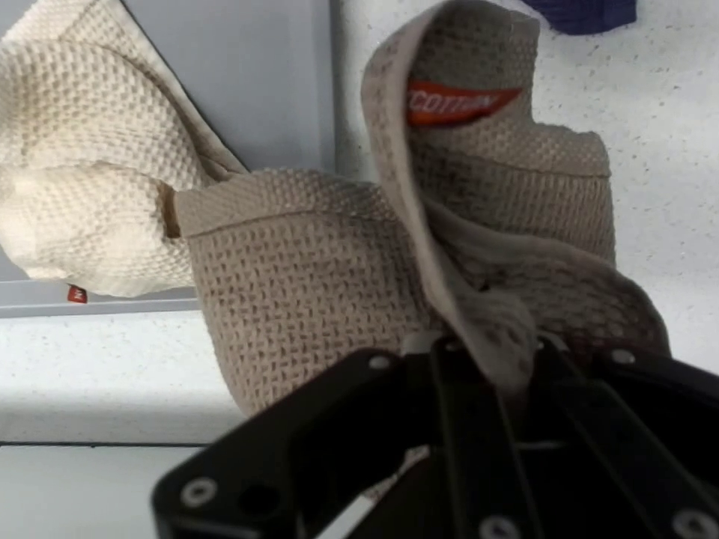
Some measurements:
**Question:** What's the distance to the surface at (271, 136) from the camera position?
**Answer:** 12.0 in

**Question:** Can you tell how far the brown cloth at (314, 278) is from the camera?
**Answer:** 6.1 in

**Question:** Quick one: depth of the cream cloth at (82, 150)?
**Answer:** 10.4 in

**Question:** Camera-to-surface at (55, 449) range?
**Answer:** 19.9 in

**Question:** Along the viewing direction, how far away is the red label at (455, 102)?
**Answer:** 6.1 in

**Question:** Need depth of the surface at (9, 96) from the camera.
**Answer:** 9.8 in

**Question:** What's the depth to the surface at (165, 254)?
**Answer:** 10.9 in

